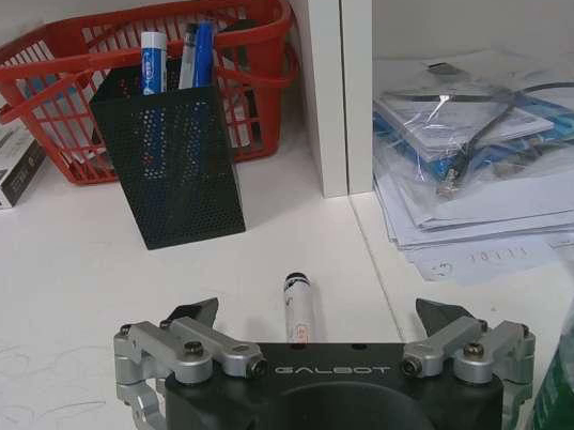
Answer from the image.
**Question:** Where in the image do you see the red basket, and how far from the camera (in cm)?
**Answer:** (47, 70), 29.6 cm

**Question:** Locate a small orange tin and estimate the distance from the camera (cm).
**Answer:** can't see any small orange tin

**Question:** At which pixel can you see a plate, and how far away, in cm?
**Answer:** not in this picture

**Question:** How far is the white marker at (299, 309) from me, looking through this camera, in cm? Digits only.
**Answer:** 22.0

